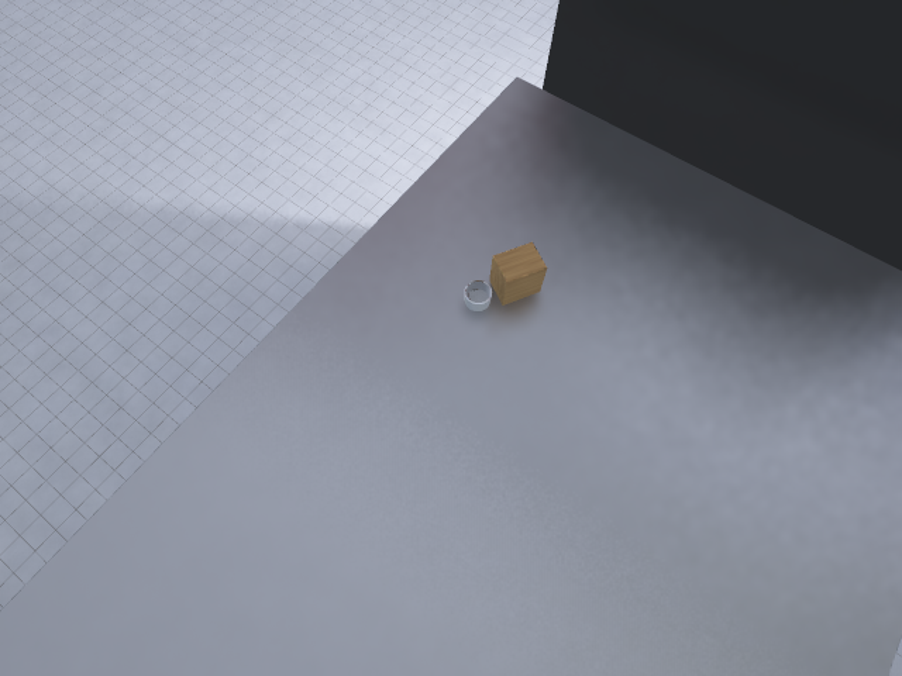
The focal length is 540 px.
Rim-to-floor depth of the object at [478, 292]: 0.018 m
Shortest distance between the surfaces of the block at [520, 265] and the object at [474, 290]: 0.009 m
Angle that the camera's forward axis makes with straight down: 24 deg
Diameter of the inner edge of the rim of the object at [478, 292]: 0.031 m
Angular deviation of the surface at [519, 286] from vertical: 0 deg
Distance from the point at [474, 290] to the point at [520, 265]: 0.079 m
